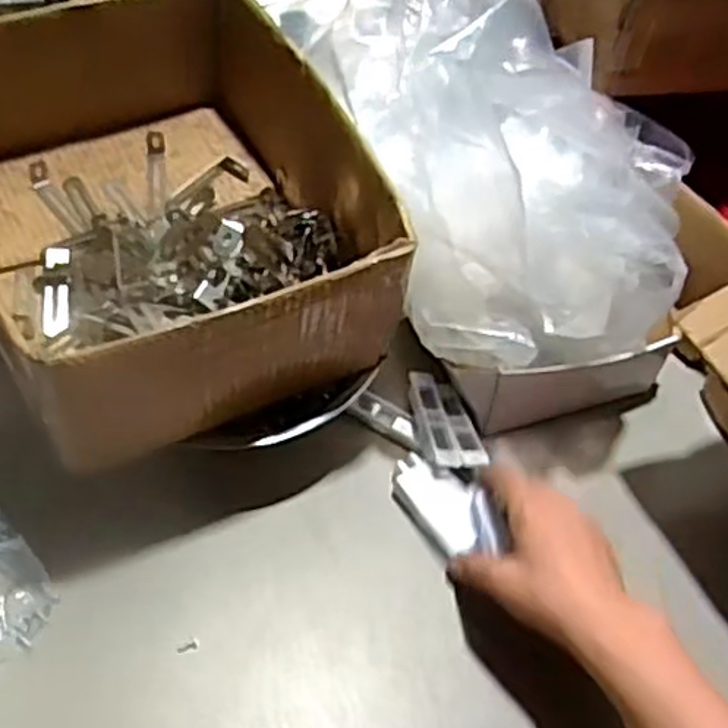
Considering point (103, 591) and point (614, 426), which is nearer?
point (103, 591)

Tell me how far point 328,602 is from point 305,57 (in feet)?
1.242

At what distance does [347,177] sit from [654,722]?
15.43 inches

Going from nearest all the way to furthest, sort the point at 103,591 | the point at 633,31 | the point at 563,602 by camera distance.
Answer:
the point at 563,602 → the point at 103,591 → the point at 633,31

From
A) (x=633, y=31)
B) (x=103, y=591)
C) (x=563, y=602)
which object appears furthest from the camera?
(x=633, y=31)

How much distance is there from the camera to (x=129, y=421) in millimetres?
524

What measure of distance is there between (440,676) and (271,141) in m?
0.427

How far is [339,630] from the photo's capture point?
58.3cm

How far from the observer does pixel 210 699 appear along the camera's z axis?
1.800 feet

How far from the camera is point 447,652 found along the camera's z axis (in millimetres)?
588

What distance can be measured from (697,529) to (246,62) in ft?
1.686

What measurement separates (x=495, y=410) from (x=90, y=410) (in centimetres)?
31.6

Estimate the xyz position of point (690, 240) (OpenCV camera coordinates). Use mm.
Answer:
(252, -92, 710)

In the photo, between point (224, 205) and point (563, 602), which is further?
point (224, 205)

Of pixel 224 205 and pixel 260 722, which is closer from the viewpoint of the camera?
pixel 260 722

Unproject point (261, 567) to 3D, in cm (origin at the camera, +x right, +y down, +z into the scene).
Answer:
(-7.3, 14.4, 59.6)

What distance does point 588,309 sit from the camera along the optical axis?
61.5 centimetres

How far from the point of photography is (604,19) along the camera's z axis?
2.358ft

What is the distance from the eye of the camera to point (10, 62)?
64.3cm

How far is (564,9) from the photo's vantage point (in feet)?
2.527

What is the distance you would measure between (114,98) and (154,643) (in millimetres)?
429

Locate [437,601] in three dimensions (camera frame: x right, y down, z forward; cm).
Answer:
(5.0, 16.9, 60.6)

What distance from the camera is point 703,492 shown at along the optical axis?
70.4 centimetres
